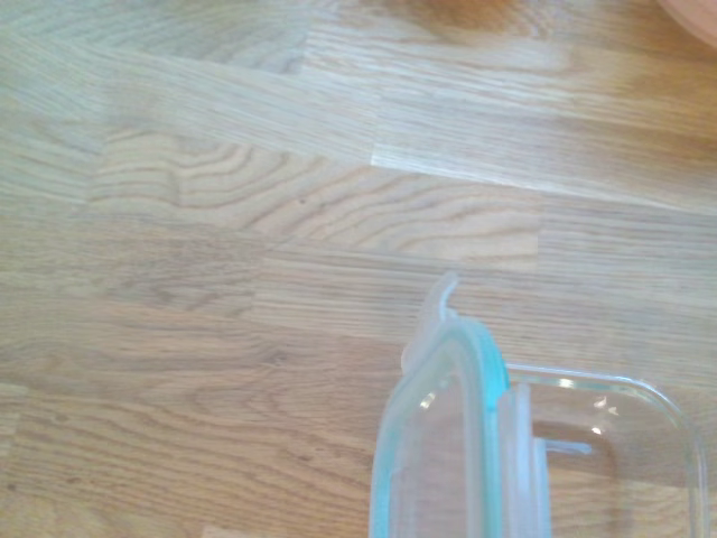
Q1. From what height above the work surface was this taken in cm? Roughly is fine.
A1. 35 centimeters

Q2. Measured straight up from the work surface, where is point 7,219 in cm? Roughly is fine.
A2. 0 centimeters

